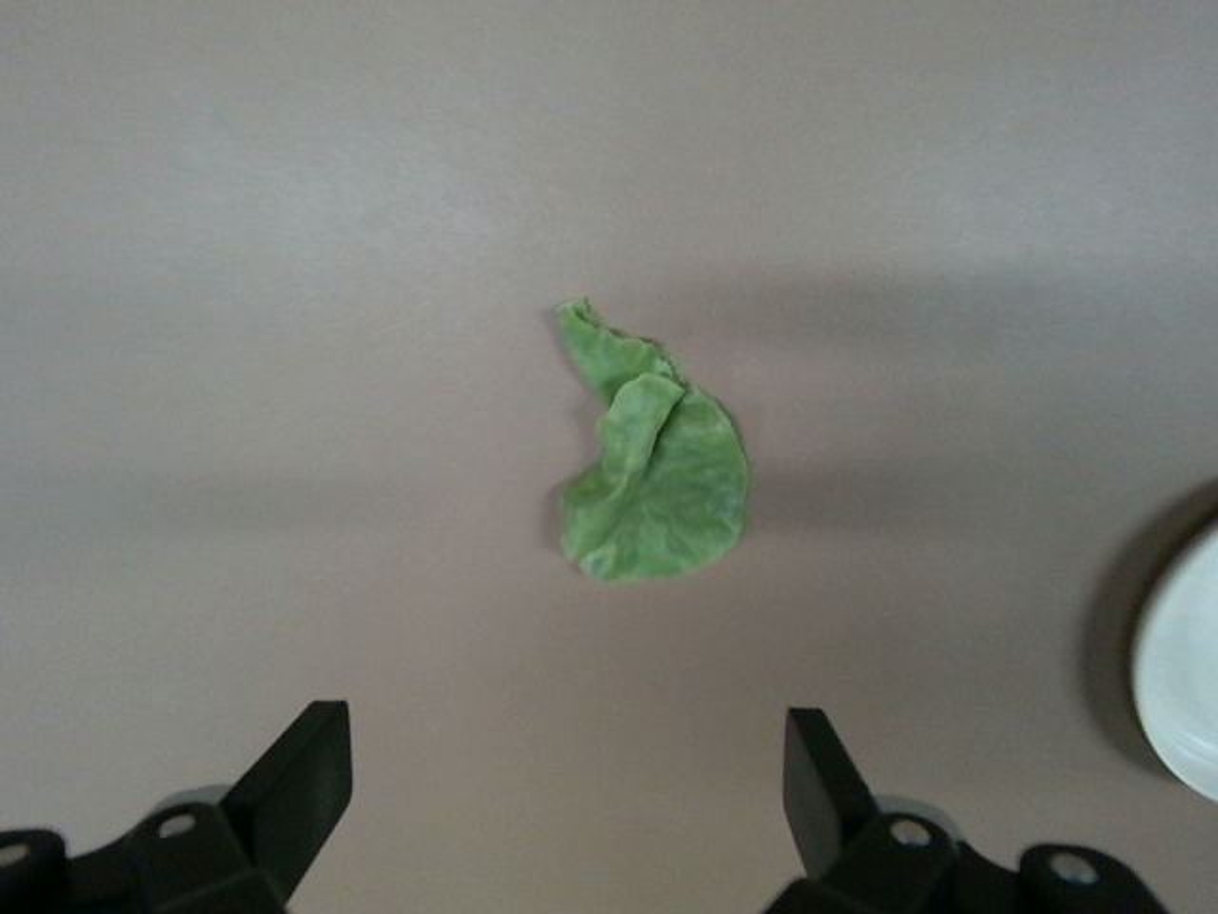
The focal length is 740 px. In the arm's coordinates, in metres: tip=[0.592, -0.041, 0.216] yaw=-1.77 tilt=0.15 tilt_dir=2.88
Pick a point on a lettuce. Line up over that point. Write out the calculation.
Lettuce: pixel (667, 490)
Spot straight below the gripper: (597, 492)
Offset right in the image ≈ 0.035 m
Offset up in the image ≈ -0.002 m
Image right, in the arm's axes = (cos(yaw), sin(yaw)) = (cos(-1.77), sin(-1.77)) = (-0.198, -0.980)
Image up, in the arm's axes = (-sin(yaw), cos(yaw)) = (0.980, -0.198)
Move = offset right · image right + offset up · image up = 0.035 · (-0.198, -0.980) + (-0.002) · (0.980, -0.198) = (-0.009, -0.034) m
Goal = tip + move = (0.592, -0.041) + (-0.009, -0.034) = (0.583, -0.075) m
Length of the move = √((-0.009)² + (-0.034)²) = 0.035 m
Lined up before moving (within 0.02 m)? 0.035 ≥ 0.02, so no
